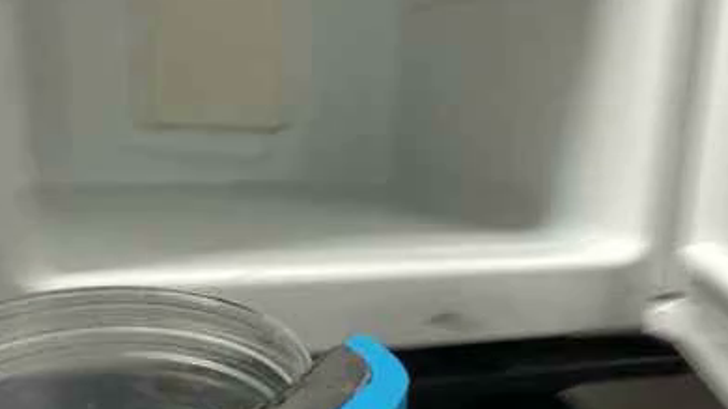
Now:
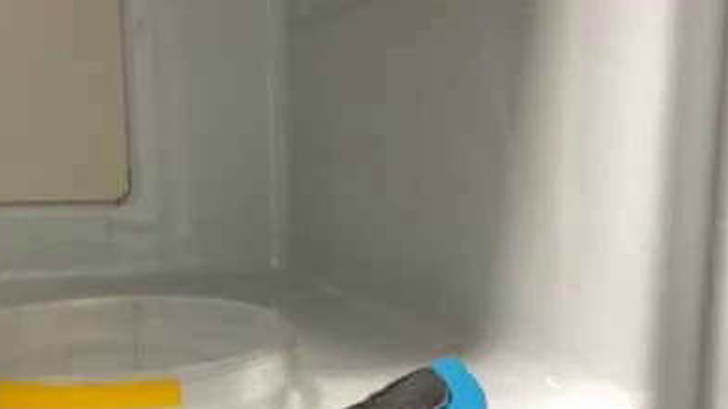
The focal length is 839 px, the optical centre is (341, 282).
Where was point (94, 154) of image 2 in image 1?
[283, 95]
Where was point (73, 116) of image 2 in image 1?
[272, 68]
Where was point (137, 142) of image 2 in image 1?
[312, 89]
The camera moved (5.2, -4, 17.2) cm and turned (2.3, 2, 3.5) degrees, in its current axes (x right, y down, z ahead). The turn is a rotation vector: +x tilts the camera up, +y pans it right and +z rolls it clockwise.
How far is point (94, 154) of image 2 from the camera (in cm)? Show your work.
Match in image 1: (283, 95)
Lens distortion: small
Corrected for the turn = (283, 95) rotated by (-2.3, -2, -3.5) degrees = (244, 134)
Parallax in x = 244 - 94 = 150 px
Pixels from centre = 244 - 341 = -97 px
Depth = (focal length * move right - pixels from centre * move ahead) / parallax = (839 * 5.2 - (-97) * 17.2) / 150 = (4362.8 - (-1668.4)) / 150 = 6031.2 / 150 = 40.2 cm
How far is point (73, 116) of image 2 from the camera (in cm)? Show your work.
Match in image 1: (272, 68)
Lens distortion: small
Corrected for the turn = (272, 68) rotated by (-2.3, -2, -3.5) degrees = (231, 108)
Parallax in x = 231 - 73 = 158 px
Pixels from centre = 231 - 341 = -110 px
Depth = (focal length * move right - pixels from centre * move ahead) / parallax = (839 * 5.2 - (-110) * 17.2) / 158 = (4362.8 - (-1892)) / 158 = 6254.8 / 158 = 39.6 cm
